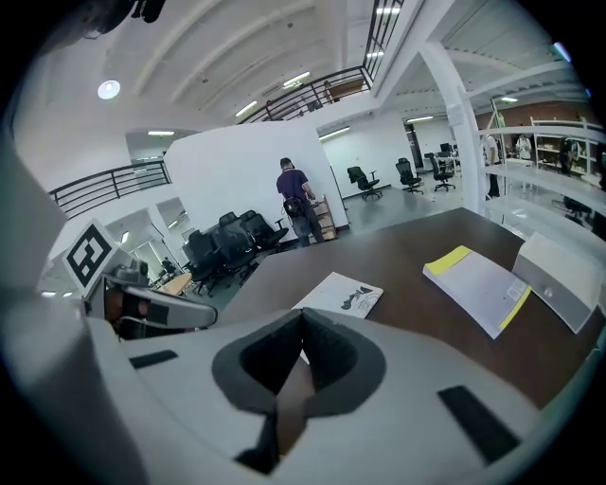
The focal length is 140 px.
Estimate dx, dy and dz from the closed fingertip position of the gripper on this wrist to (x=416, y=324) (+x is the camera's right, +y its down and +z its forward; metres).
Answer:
(0.249, 0.127, 0.125)

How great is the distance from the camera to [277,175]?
2.51m

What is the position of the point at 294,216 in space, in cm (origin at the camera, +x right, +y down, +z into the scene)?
(-10.4, -31.1, 185.2)

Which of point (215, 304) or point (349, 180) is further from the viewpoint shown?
point (349, 180)

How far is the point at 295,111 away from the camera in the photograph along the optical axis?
331.1 cm

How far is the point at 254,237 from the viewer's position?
255.2 centimetres

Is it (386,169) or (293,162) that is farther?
(386,169)

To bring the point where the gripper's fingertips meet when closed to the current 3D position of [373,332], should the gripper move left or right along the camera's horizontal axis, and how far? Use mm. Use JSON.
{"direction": "right", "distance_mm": 45}

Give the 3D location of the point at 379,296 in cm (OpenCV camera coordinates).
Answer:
(20.2, 15.0, 33.9)

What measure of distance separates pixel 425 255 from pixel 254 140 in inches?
118.93

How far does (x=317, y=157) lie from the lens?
89.95 inches

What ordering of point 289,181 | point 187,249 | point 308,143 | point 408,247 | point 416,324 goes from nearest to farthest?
point 416,324 < point 408,247 < point 289,181 < point 308,143 < point 187,249

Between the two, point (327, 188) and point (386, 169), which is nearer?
point (327, 188)

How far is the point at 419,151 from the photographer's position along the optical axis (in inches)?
146.53

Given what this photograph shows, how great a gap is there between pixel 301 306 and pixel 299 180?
5.885 feet

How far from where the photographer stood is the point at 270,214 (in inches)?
111.65

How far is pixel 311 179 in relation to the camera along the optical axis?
2.44 metres

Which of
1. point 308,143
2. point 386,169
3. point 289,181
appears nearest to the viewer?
point 289,181

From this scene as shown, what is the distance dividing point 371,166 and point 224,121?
5.59 m

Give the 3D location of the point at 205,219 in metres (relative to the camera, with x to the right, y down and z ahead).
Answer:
(-2.390, -0.517, 3.127)

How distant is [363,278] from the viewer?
1.394ft

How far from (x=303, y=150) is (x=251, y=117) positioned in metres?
2.95

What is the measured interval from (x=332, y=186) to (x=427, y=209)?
1.98m

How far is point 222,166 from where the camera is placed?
2565mm

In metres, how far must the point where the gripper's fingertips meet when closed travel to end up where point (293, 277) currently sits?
0.50

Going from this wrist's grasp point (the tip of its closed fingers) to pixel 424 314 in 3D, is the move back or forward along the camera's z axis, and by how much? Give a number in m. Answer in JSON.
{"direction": "forward", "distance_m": 0.134}

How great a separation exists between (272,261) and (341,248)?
1.338 feet
